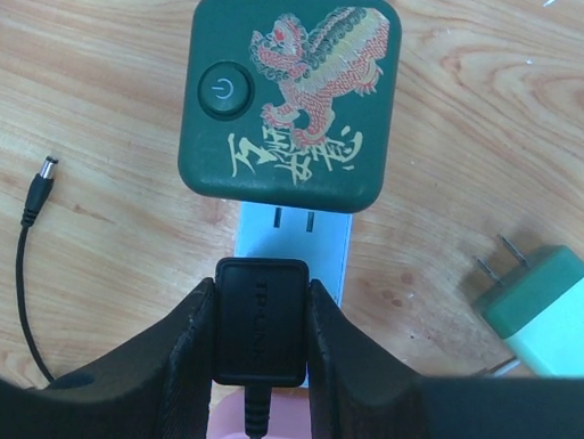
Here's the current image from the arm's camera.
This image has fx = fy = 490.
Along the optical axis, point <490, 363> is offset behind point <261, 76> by 3.2 inches.
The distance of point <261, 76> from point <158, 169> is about 4.3 inches.
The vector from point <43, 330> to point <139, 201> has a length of 3.1 inches.
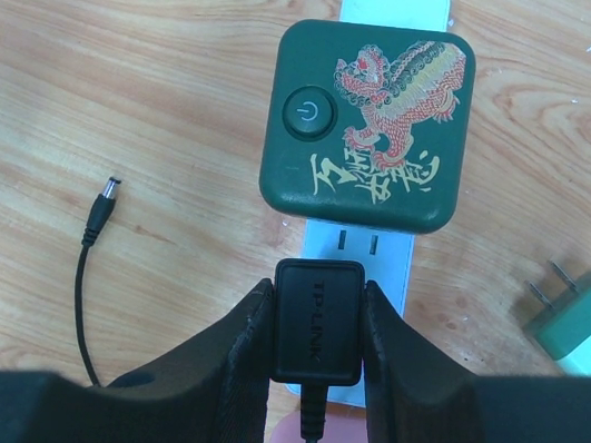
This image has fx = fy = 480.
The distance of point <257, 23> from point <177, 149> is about 2.8 inches.
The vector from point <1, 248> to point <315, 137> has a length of 7.4 inches.
